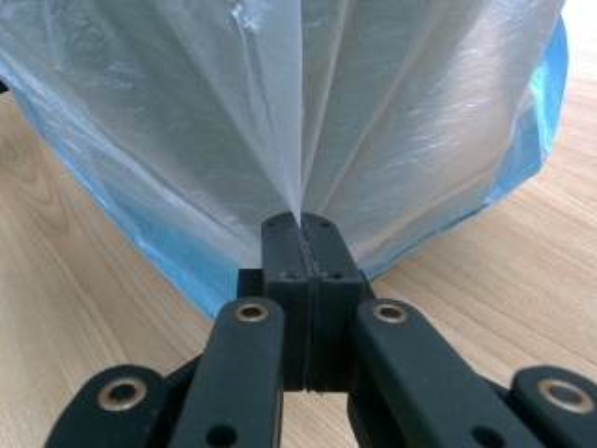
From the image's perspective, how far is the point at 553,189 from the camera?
0.25 metres

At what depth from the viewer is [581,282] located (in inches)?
8.10

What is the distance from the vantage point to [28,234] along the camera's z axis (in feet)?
0.86

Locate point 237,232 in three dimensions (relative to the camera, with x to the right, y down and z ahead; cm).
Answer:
(-2.2, 0.3, 14.5)

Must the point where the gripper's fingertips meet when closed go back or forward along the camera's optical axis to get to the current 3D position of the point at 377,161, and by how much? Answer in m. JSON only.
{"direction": "forward", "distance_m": 0.036}

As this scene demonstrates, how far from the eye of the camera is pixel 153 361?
188 mm

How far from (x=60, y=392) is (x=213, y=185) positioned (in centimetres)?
13.2

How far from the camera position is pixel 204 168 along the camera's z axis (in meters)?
0.13

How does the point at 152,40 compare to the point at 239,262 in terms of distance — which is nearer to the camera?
the point at 152,40

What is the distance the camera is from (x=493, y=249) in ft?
0.73

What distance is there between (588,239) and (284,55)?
203 mm

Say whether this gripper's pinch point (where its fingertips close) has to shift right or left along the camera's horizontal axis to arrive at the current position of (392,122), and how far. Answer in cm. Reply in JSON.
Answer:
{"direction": "right", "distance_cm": 3.4}

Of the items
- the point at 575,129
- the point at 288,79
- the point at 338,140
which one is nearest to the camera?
the point at 288,79

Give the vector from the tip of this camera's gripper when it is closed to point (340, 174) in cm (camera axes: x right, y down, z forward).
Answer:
(1.5, -2.3, 2.2)

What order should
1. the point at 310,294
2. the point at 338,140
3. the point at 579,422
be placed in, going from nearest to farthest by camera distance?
the point at 579,422
the point at 310,294
the point at 338,140

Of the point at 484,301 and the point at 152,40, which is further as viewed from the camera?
the point at 484,301

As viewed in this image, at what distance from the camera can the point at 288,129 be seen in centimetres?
11.4

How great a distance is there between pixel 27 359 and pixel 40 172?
180 mm

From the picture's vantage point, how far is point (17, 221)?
27.3 cm

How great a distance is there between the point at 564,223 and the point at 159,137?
0.22 metres

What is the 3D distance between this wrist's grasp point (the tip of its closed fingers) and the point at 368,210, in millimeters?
49

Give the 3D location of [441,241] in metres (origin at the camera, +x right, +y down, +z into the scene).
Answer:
(0.078, 0.010, 0.231)

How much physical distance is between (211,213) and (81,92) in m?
0.06

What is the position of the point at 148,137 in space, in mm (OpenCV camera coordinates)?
(-49, -28, 127)

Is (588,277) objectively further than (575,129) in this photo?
No

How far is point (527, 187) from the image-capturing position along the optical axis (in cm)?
25.6

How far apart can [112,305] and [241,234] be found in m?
0.12
